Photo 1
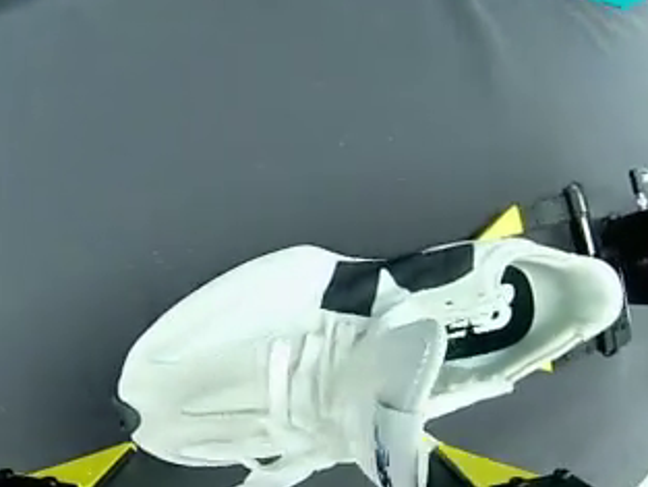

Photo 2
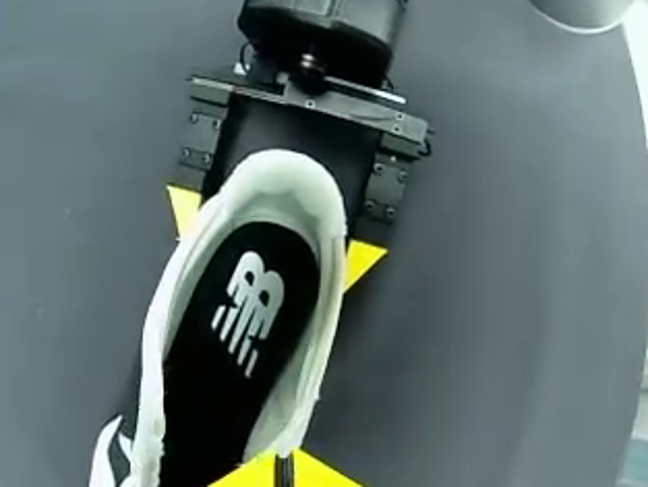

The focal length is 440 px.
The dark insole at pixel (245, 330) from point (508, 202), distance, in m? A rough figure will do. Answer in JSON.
{"value_m": 0.22}

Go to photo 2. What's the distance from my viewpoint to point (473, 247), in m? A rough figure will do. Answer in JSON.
{"value_m": 0.30}

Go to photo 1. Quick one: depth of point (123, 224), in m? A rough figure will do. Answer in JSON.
{"value_m": 0.24}

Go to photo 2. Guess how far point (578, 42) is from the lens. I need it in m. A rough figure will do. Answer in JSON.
{"value_m": 0.38}

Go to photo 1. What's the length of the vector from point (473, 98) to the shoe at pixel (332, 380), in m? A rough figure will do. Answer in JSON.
{"value_m": 0.26}

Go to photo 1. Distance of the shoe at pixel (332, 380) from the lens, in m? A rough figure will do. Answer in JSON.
{"value_m": 0.19}

